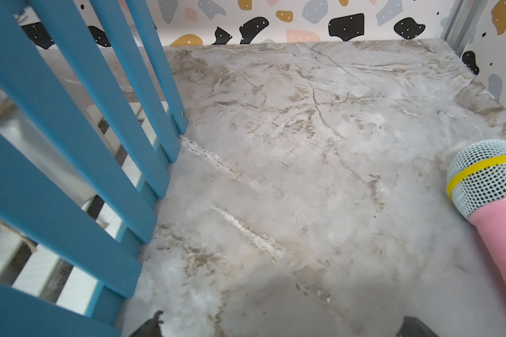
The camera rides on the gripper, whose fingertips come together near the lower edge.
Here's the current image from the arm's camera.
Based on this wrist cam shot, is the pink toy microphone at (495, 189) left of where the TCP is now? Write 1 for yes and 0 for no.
0
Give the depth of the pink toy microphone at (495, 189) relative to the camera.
~14.9cm.
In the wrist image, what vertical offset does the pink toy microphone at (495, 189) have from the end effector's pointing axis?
Up by 2.2cm.
